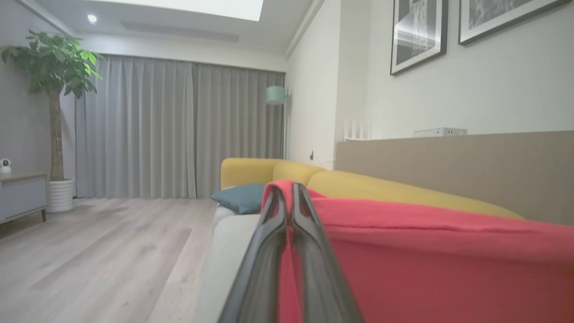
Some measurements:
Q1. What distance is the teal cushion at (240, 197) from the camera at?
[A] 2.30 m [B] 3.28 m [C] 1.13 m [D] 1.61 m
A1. D

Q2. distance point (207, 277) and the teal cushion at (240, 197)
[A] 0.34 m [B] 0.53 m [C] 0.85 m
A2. C

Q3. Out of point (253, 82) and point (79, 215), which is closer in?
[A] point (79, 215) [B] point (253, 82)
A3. A

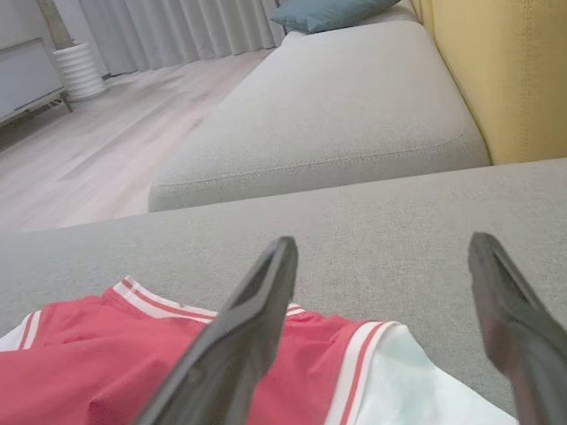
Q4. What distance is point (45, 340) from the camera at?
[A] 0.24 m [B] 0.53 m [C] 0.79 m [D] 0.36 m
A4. D

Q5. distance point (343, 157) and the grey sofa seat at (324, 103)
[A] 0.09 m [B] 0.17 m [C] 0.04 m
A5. B

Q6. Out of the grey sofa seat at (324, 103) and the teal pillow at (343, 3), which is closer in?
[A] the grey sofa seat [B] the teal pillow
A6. A

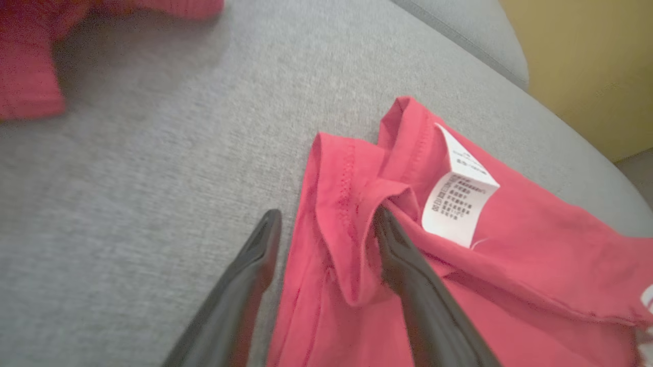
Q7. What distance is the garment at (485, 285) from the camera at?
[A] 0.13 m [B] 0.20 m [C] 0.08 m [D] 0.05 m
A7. A

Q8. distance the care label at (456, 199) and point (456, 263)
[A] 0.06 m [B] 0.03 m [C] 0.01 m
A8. B

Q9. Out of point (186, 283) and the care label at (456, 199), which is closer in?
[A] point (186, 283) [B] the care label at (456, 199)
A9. A

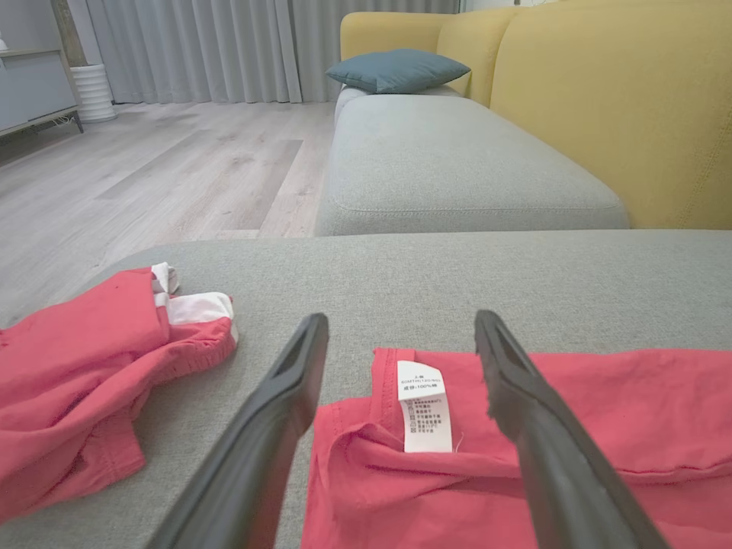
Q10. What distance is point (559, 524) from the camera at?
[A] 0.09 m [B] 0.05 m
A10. B

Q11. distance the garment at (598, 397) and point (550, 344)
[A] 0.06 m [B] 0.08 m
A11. A

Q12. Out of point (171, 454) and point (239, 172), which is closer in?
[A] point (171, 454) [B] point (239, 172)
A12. A

